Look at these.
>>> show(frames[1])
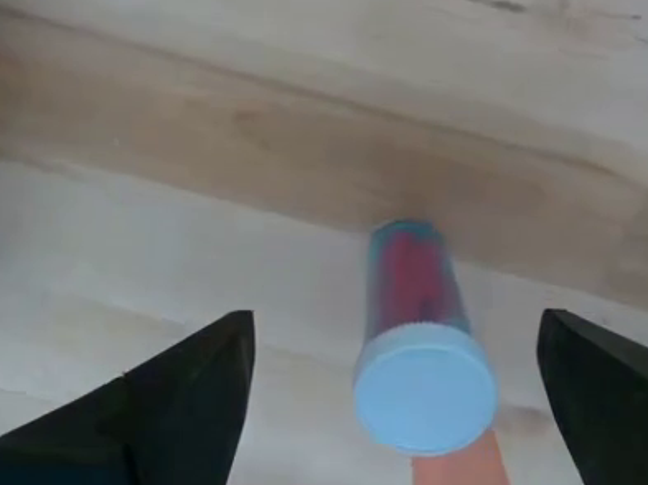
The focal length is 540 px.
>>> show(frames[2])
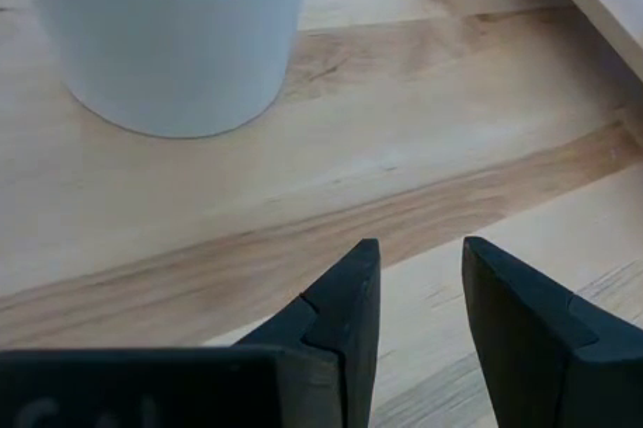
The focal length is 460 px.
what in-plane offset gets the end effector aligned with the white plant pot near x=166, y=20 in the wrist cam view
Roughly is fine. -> That's 7cm left and 5cm up.
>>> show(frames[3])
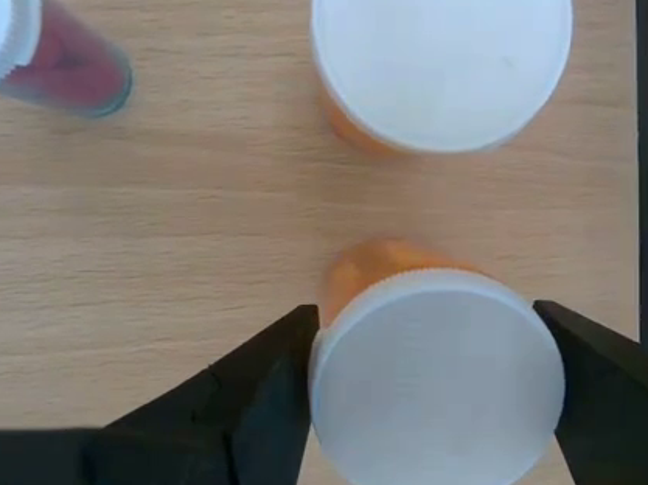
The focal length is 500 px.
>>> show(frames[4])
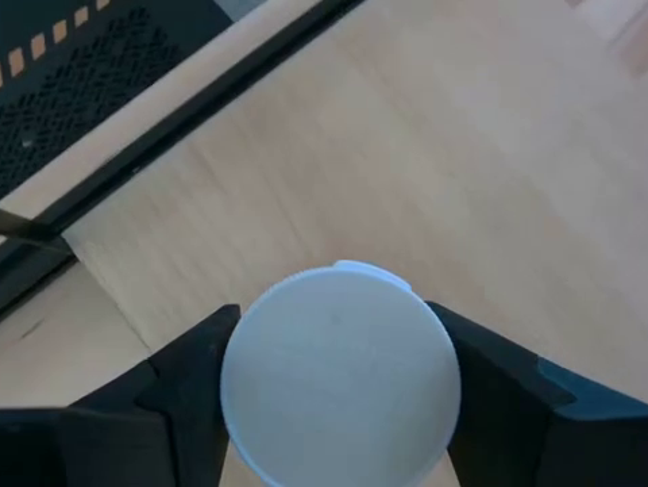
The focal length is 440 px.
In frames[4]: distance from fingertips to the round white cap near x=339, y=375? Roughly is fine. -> 3cm in a straight line.
